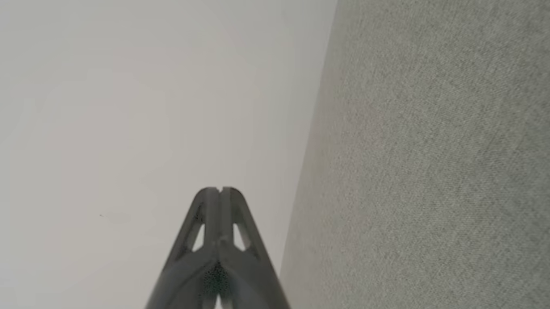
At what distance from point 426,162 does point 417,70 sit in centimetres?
4.8

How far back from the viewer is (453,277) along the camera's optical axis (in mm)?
195

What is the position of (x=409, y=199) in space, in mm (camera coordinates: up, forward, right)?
(-24, 228, 71)

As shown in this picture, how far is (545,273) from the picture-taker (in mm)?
150

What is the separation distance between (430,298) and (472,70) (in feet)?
0.371

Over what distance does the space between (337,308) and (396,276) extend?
0.113m

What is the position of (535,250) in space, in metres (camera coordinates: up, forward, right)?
(-0.033, 0.152, 0.090)

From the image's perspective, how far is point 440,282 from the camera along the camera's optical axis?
20.5cm

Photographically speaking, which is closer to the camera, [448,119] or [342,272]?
[448,119]

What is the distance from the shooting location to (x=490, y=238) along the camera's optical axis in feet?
0.566

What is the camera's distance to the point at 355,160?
297mm

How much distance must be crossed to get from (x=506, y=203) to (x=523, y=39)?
6.1 cm

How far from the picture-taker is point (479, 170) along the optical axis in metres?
0.176

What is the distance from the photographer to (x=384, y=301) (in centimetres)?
25.9

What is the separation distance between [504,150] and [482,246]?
1.64 inches

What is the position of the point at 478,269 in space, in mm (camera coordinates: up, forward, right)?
(-48, 180, 83)

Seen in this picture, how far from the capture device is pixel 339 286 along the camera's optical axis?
0.332 m

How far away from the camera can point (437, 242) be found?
0.205m

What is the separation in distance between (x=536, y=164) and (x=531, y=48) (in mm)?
40
